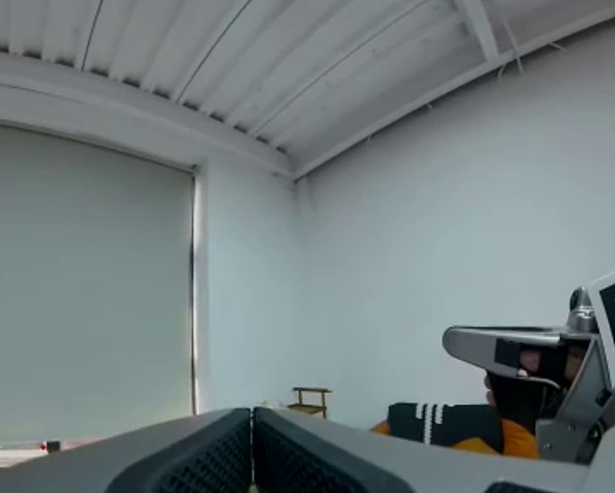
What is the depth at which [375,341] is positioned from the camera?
212.1 centimetres

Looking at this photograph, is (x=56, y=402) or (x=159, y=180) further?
(x=159, y=180)

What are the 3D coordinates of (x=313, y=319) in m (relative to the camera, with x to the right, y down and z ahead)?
(0.073, 0.718, 2.543)

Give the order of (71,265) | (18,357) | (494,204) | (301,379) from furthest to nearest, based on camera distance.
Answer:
(301,379) → (494,204) → (71,265) → (18,357)

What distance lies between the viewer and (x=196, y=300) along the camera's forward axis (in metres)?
1.850

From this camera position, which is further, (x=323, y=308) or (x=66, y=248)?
(x=323, y=308)

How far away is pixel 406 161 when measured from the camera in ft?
7.580

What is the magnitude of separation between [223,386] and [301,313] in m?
1.055

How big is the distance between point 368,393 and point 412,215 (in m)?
1.528

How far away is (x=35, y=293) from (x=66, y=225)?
508 mm

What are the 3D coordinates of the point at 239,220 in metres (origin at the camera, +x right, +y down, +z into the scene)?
(-0.587, -0.235, 2.222)

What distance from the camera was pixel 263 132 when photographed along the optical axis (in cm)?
258.9

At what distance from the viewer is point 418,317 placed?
1.958 m

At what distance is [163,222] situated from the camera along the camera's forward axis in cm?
189.1

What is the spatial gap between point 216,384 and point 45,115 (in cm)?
239.5

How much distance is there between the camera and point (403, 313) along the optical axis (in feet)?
6.690

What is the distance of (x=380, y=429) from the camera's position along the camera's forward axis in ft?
5.462

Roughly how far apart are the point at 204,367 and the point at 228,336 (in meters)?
0.287

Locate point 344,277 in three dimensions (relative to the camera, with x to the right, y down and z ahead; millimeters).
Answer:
(352, 287, 2457)

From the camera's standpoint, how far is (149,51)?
146.6 cm

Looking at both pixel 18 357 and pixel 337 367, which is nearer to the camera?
pixel 18 357

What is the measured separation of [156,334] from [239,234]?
3.475 feet

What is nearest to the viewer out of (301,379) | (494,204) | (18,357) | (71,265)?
(18,357)
